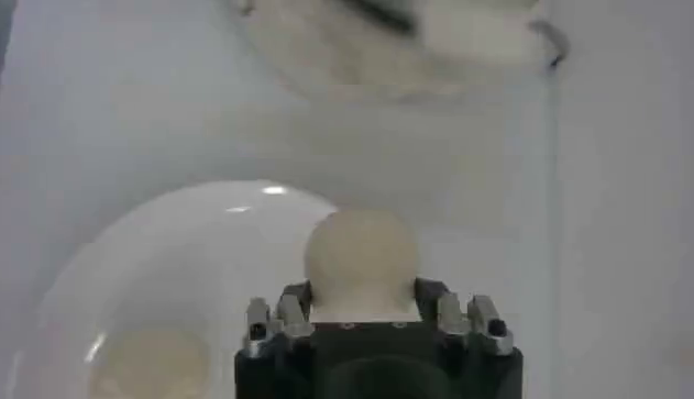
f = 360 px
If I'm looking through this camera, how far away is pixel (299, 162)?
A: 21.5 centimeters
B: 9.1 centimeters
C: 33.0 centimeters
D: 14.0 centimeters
C

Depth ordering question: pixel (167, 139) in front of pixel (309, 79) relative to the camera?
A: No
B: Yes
B

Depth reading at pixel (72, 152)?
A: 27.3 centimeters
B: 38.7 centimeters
A

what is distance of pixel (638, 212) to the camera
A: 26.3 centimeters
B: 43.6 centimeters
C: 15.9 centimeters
B

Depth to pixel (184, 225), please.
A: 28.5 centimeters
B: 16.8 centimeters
A

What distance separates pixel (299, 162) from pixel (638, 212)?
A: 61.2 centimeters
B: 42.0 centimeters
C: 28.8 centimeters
B

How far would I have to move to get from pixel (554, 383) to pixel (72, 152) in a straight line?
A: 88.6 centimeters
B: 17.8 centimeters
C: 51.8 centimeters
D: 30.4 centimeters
C

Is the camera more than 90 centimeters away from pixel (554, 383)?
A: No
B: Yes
A

